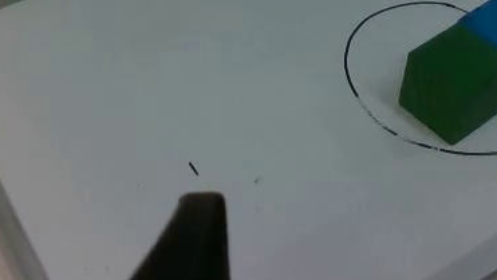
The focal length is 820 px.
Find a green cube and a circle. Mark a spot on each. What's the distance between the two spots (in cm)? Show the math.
Green cube: pixel (458, 77), depth ≈ 49.9 cm
Circle: pixel (401, 39), depth ≈ 60.1 cm
Offset in the image plane ≈ 2.6 cm
Depth offset = 60.1 - 49.9 = 10.2 cm
Straight-line distance = √(offset in the image plane² + depth offset²) = √(2.6² + 10.2²) = 10.5 cm
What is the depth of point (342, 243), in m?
0.468
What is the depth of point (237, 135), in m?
0.530
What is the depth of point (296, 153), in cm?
51.9
